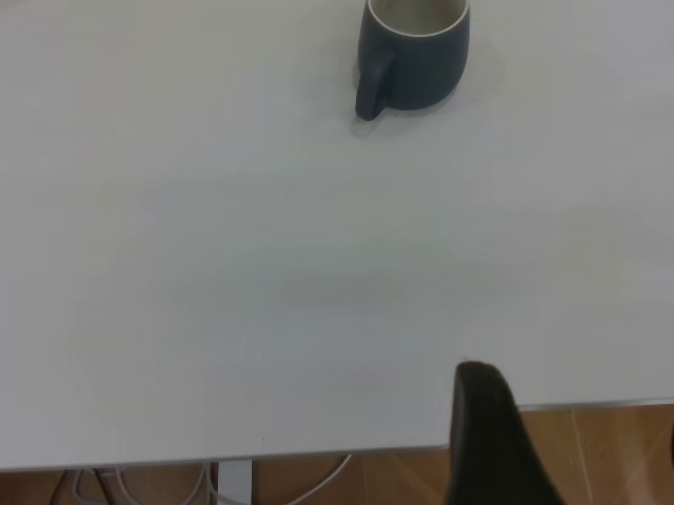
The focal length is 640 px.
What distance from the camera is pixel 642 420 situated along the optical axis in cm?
127.6

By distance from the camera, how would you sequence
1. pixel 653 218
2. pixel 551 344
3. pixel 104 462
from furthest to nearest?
pixel 653 218 > pixel 551 344 > pixel 104 462

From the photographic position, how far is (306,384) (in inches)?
18.00

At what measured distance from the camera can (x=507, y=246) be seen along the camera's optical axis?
50.2 cm

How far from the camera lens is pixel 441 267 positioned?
494mm

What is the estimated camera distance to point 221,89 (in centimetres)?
56.7

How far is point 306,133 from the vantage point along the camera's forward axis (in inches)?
21.55

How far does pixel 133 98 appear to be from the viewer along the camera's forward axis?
0.563 m

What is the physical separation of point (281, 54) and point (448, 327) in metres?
0.292

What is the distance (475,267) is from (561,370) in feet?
0.317

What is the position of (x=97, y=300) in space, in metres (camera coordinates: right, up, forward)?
(-0.184, -0.030, 0.484)

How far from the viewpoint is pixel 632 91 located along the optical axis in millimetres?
565

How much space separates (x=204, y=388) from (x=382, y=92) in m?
0.272

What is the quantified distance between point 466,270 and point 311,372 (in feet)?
0.464

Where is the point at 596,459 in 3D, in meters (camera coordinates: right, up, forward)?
(0.482, -0.382, 1.246)

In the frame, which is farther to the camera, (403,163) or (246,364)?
(403,163)

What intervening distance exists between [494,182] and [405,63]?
119 mm

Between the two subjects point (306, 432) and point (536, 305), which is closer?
point (306, 432)

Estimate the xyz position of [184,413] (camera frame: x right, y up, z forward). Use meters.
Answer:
(-0.110, -0.107, 0.449)

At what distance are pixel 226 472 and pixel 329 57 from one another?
0.859 meters

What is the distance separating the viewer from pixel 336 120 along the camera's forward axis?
55.3cm

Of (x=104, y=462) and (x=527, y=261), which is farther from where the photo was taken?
(x=527, y=261)

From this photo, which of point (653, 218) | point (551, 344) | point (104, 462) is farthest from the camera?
point (653, 218)
